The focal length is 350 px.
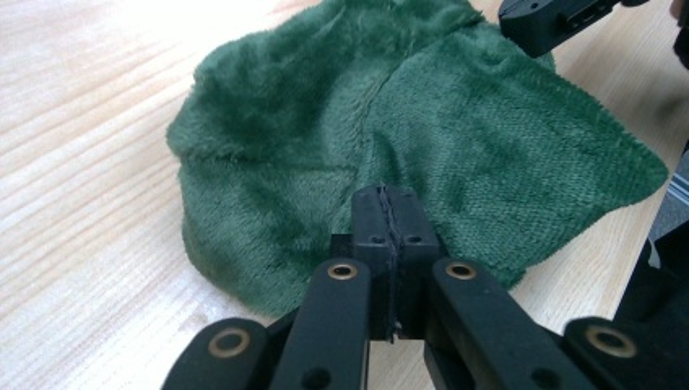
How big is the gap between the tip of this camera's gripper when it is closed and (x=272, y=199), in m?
0.033

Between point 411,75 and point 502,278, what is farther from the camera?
point 411,75

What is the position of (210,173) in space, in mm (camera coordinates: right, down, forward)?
(-40, -7, 104)

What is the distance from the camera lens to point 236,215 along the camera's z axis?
0.101 meters

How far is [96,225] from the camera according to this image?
0.148m

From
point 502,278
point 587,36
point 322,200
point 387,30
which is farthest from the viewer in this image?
point 587,36

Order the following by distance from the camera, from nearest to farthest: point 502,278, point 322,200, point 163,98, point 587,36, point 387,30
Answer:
point 502,278, point 322,200, point 387,30, point 163,98, point 587,36

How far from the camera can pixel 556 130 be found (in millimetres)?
97

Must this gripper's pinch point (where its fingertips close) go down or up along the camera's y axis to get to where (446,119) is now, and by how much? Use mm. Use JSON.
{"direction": "up", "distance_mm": 32}

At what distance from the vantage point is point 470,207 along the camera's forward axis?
100 millimetres

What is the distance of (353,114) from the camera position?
138mm

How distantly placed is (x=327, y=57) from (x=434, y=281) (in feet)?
0.330

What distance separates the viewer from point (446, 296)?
0.066 meters

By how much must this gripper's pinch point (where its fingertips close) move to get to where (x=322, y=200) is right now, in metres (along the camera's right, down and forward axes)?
(-0.017, -0.006, 0.007)

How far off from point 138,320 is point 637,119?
30.2cm

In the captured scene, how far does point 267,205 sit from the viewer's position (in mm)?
106

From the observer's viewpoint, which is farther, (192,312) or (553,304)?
(553,304)

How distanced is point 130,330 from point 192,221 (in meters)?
0.066

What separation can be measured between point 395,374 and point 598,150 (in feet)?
0.353

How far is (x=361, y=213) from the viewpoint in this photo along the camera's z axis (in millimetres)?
92

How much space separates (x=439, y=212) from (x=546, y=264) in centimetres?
10.3

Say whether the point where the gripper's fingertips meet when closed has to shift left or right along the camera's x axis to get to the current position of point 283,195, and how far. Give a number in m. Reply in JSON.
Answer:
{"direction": "left", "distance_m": 0.029}

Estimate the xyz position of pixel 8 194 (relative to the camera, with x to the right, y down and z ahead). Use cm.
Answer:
(-14.1, 0.0, 14.7)

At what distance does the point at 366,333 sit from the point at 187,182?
7.3cm

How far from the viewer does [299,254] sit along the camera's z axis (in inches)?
4.22

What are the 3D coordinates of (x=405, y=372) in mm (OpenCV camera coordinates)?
(24, 72, 142)
